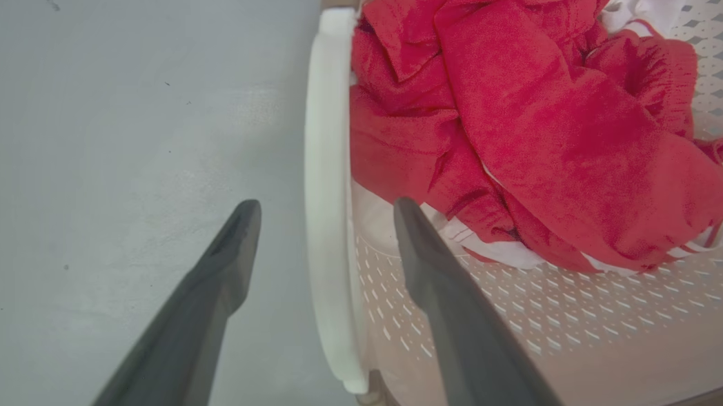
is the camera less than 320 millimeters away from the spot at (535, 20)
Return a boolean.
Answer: true
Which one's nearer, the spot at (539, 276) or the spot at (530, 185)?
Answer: Comparing the spot at (539, 276) and the spot at (530, 185), the smaller distance from the camera belongs to the spot at (530, 185).
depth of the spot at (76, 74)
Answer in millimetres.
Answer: The photo places the spot at (76, 74) at a depth of 218 millimeters.
